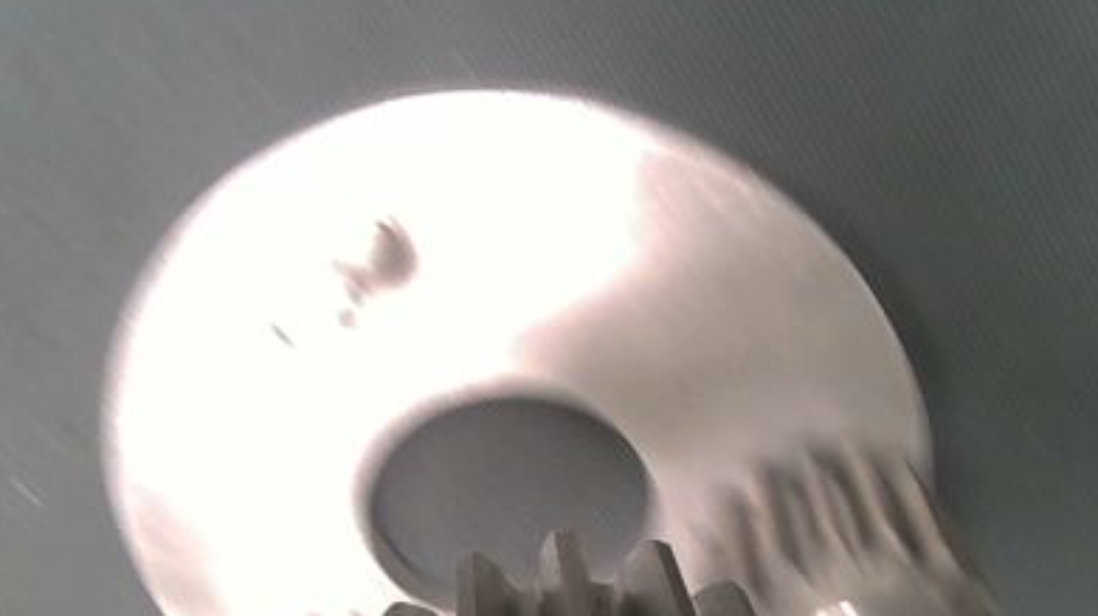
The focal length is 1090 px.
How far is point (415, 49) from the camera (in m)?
0.157
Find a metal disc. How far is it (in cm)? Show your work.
Pixel: (426, 257)
Edge pixels: (108, 451), (836, 253)
Apparent span = sqrt((836 - 108)**2 + (451 - 253)**2) = 754 px
Real span ~ 12.6 cm
Depth = focal length * real span / apparent span = 1090 * 12.6 / 754 = 18.2 cm
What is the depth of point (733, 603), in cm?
9.5
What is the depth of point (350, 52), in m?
0.158
